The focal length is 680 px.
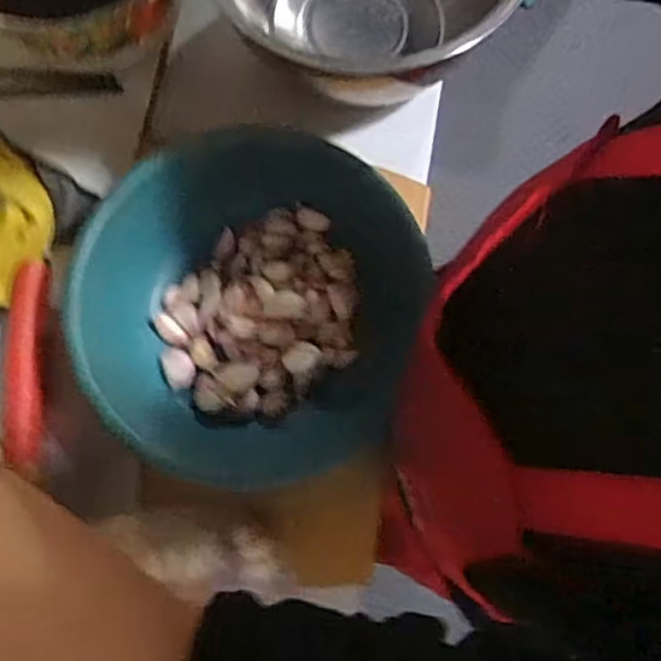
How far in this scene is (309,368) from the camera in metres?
0.570

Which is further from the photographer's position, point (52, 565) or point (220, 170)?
point (220, 170)

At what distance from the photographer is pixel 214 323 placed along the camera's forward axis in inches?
23.76

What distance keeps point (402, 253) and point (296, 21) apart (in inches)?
11.33

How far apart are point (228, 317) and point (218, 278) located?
0.162ft

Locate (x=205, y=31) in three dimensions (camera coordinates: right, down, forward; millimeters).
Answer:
(-133, -318, 729)

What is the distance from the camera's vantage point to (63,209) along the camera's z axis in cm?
61.0

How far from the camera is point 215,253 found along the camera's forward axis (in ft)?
1.987

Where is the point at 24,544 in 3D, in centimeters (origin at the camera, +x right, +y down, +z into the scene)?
(-10.6, 7.4, 23.7)

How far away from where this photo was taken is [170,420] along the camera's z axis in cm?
54.6

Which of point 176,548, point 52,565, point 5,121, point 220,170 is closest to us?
point 52,565

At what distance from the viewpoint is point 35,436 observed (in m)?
0.579

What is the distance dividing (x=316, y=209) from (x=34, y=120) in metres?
0.306

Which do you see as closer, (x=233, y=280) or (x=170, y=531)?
(x=170, y=531)

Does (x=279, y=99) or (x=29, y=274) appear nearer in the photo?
(x=29, y=274)

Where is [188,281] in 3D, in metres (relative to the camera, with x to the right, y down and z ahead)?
(-0.125, -0.043, 0.603)

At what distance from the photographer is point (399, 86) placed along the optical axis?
23.01 inches

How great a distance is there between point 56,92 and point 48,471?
1.177ft

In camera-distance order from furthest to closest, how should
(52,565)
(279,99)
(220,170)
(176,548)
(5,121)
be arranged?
(279,99) → (5,121) → (220,170) → (176,548) → (52,565)

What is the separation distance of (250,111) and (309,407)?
367 millimetres

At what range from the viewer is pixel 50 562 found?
24.1 cm

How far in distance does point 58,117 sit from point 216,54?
0.185 metres

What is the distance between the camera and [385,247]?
2.003 feet
